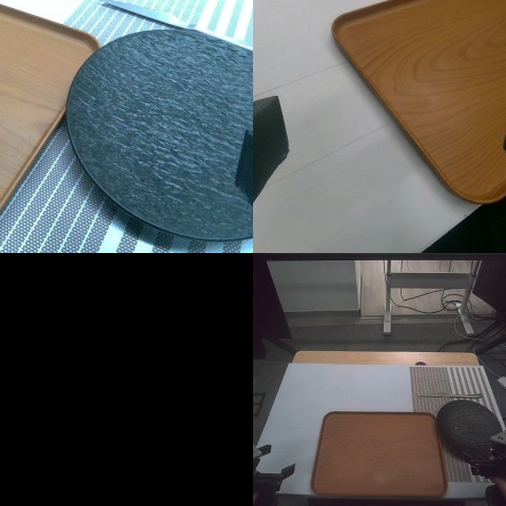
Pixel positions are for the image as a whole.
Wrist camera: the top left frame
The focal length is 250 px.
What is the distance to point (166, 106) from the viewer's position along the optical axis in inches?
9.33

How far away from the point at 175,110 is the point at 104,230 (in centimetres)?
12.2

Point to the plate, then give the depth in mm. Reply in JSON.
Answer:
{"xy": [193, 128], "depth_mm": 229}

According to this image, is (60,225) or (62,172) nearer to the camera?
(60,225)

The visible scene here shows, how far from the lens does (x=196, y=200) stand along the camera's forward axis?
0.19 metres

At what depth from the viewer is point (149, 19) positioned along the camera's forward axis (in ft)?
1.06

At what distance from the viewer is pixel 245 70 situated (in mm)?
267

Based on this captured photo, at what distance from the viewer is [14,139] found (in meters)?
0.21

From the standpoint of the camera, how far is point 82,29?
298 mm

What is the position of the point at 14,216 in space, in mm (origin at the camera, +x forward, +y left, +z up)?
(180, 86, -69)

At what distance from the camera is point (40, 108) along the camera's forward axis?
22.7 centimetres

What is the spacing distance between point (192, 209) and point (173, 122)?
7.6cm

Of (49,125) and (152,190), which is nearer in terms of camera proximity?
(152,190)

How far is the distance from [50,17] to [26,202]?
231 mm

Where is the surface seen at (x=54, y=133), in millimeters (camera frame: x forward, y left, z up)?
(220, 66, -7)

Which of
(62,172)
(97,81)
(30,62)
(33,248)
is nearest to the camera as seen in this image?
(33,248)

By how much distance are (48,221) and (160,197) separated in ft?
0.28

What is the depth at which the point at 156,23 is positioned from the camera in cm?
32.0
